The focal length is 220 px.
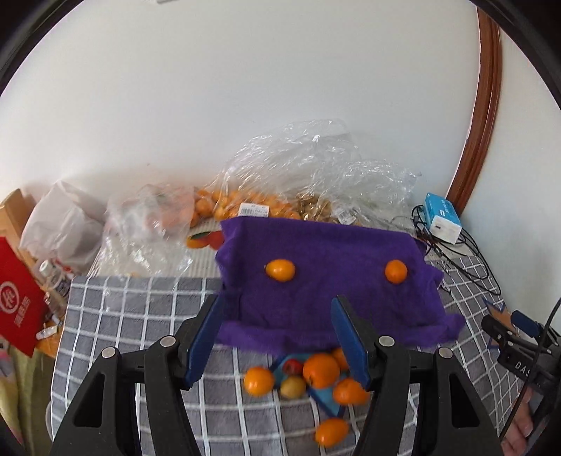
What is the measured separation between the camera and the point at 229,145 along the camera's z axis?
15.93 inches

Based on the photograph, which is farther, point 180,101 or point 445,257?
point 445,257

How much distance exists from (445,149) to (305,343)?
0.629 m

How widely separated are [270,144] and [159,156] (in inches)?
9.84

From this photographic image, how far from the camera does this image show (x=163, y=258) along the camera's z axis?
30.0 cm

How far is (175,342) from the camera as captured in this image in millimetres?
71

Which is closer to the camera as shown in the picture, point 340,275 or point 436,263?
point 340,275

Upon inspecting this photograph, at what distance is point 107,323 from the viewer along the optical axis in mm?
223

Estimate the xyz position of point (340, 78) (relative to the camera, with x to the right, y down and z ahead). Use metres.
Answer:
(0.129, -0.332, 0.327)

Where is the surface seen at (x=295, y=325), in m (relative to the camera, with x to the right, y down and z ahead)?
(0.023, 0.105, 0.262)

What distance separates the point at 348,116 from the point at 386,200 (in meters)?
0.206

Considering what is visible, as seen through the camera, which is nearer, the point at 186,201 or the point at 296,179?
the point at 186,201

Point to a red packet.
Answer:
(17, 298)

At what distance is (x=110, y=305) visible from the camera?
243 mm

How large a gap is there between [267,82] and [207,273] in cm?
36.4

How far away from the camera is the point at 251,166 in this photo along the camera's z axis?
1.302 ft

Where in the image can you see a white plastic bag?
[63,225]

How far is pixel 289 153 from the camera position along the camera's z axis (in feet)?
1.291

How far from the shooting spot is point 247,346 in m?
0.232
